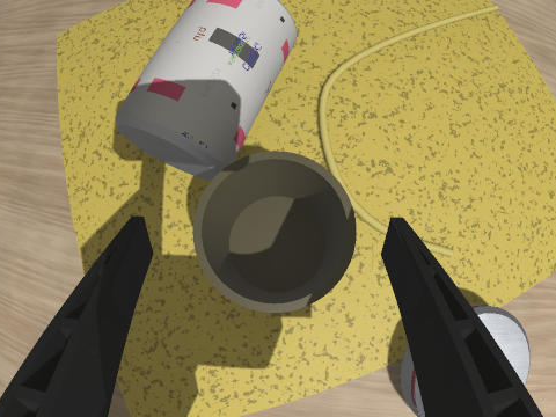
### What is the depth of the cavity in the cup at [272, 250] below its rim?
63 mm

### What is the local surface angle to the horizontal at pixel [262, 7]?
33°

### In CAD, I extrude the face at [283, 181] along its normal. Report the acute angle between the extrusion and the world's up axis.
88°

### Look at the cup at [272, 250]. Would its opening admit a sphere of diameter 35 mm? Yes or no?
yes

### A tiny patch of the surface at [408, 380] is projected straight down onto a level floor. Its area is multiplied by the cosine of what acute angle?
90°

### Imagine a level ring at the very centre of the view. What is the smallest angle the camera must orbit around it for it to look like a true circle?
11°

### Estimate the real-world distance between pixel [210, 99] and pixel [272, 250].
96 mm

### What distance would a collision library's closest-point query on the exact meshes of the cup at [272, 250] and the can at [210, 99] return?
11 mm

